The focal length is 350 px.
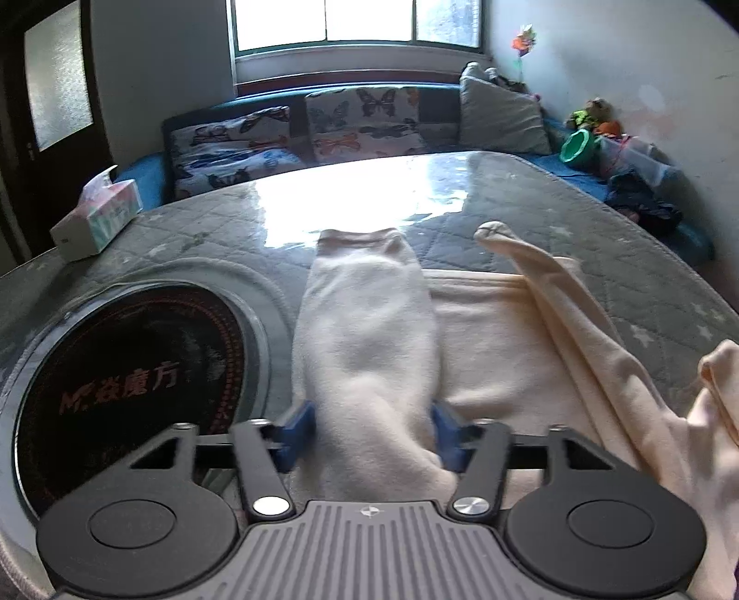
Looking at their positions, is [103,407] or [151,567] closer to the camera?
[151,567]

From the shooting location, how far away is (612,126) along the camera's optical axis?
137.0cm

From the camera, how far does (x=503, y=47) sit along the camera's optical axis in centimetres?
194.9

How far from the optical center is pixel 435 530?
0.169ft

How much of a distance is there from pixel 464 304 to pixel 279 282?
0.462ft

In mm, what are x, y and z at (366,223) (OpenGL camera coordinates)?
(-5, 98, -329)

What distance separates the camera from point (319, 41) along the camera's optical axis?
6.132ft

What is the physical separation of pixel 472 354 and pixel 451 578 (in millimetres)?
162

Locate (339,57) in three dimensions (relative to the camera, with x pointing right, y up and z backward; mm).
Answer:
(-224, 1918, -1904)

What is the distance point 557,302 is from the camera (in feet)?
0.607

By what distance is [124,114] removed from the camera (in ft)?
4.000

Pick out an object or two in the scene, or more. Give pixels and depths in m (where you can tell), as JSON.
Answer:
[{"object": "glossy dark glass cooktop", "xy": [130, 379]}, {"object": "cream garment", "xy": [499, 333], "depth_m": 0.204}, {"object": "desk", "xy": [624, 286], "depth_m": 0.253}, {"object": "tissue box", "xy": [97, 217], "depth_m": 0.303}]

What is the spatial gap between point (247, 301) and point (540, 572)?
24.7cm

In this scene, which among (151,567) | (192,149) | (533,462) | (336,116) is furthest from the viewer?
(336,116)

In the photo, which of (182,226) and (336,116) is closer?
(182,226)

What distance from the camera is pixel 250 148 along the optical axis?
141.3 centimetres

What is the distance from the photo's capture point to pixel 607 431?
0.463 ft

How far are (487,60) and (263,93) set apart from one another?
2008 mm
